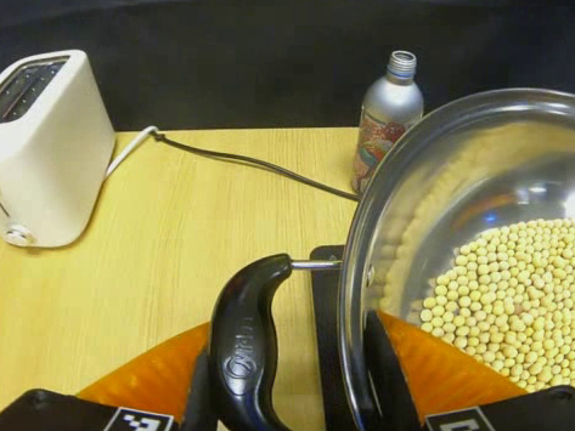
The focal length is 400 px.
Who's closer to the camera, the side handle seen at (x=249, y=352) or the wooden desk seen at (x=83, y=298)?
The side handle is nearer the lens.

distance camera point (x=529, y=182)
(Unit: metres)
It's roughly 0.219 metres from the lens.

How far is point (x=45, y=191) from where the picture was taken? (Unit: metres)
Approximately 0.325 metres.

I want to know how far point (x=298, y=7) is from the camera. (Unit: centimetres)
Its depth is about 49.0 centimetres.

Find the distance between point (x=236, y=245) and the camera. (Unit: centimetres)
Looks like 40.2 centimetres.

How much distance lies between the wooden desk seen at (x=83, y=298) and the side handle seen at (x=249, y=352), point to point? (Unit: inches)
approx 12.0 inches

